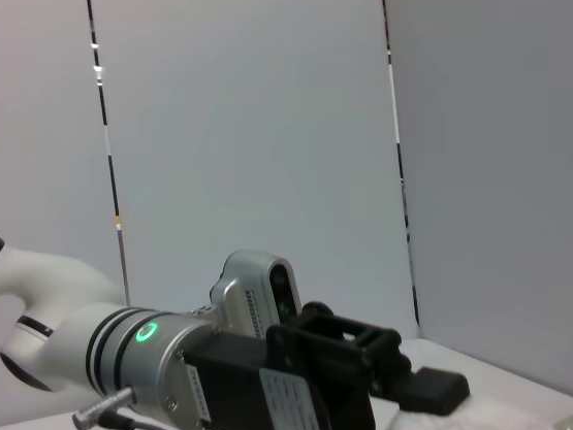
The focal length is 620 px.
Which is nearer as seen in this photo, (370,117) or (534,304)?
(534,304)

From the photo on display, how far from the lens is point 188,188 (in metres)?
0.83

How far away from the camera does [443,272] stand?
85.2 centimetres

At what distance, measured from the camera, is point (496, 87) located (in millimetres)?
699

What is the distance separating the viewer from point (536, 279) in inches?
26.96

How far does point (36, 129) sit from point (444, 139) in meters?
0.51

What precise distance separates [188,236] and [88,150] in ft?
0.55

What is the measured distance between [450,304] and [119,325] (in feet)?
1.89

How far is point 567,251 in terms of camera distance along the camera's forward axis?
2.086ft

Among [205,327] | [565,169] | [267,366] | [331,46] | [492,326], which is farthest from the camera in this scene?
[331,46]

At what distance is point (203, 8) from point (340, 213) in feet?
1.10

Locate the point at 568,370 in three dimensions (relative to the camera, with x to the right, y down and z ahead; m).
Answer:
(0.294, 0.163, 0.660)

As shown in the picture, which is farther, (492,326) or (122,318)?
(492,326)

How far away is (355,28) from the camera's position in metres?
0.88

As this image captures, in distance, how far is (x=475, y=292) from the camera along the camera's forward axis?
0.79 metres

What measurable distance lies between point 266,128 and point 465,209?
284 mm

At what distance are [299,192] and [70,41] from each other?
35.2 cm

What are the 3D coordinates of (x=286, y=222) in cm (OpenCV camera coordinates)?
(0.0, 1.0, 86.9)

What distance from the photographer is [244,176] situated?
849 mm

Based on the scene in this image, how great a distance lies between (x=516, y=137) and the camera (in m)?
0.68

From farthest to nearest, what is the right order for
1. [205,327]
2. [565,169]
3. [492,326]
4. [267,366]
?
[492,326]
[565,169]
[205,327]
[267,366]

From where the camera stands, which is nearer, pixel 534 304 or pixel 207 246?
pixel 534 304

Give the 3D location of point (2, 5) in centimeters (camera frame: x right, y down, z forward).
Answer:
(-34.1, -25.3, 75.8)
